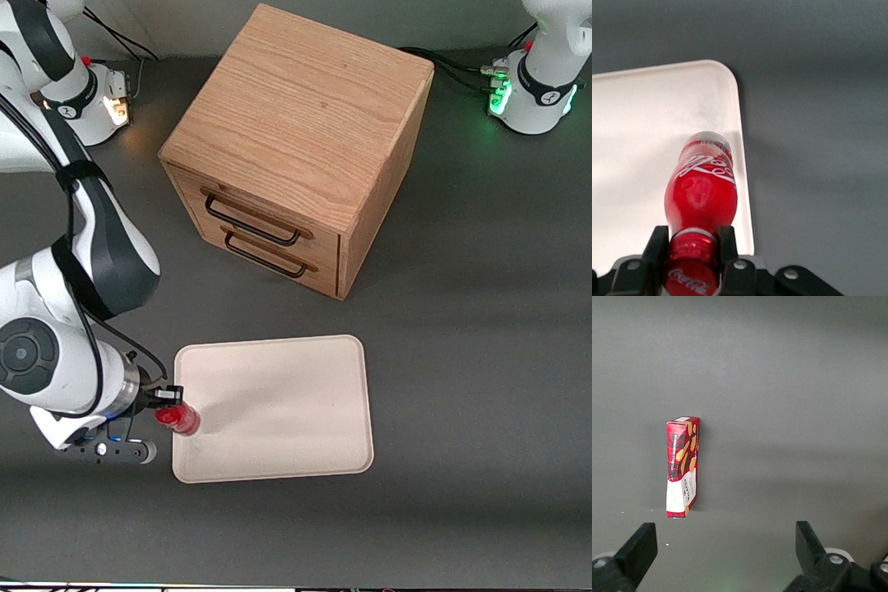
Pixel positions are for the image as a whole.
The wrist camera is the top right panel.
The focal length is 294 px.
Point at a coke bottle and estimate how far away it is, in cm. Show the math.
Location: (701, 184)
Endpoints: (666, 216), (734, 216)
Apparent span = 734 - 666 = 68 px
Physical span ~ 4.3 cm
Distance from the camera = focal length * physical span / apparent span = 294 * 4.3 / 68 = 18.6 cm
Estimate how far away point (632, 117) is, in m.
0.354
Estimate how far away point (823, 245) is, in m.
0.371
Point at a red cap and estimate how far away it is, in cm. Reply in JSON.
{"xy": [692, 277], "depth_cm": 12.7}
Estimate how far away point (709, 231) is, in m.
0.145
